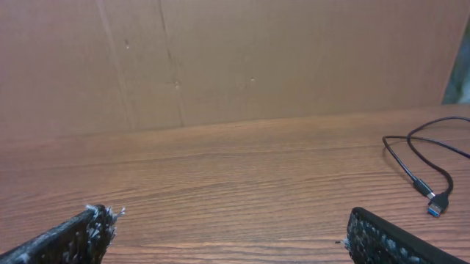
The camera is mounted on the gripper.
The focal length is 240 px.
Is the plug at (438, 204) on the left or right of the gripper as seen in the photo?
Right.
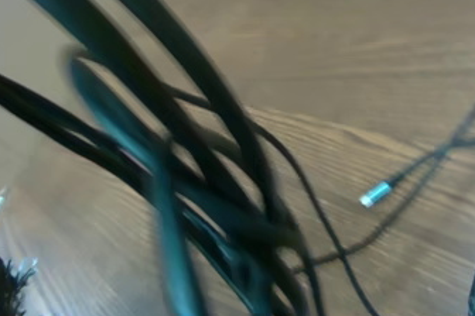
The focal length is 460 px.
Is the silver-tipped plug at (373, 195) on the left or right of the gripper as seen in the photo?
Right.
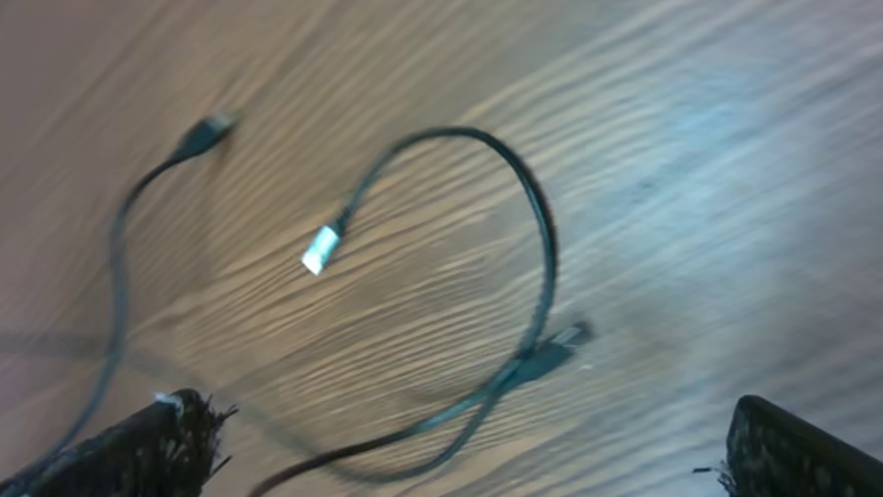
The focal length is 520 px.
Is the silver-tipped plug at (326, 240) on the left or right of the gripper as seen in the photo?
Left.
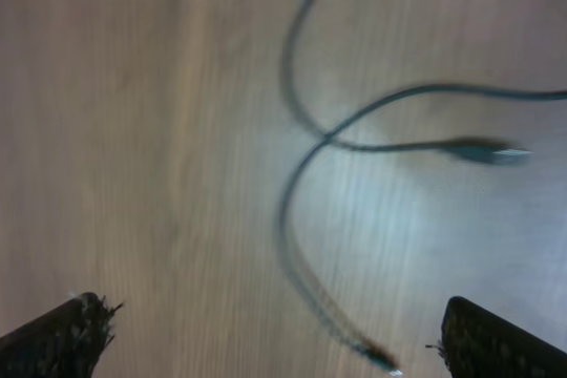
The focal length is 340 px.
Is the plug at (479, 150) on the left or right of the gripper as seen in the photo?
Right.
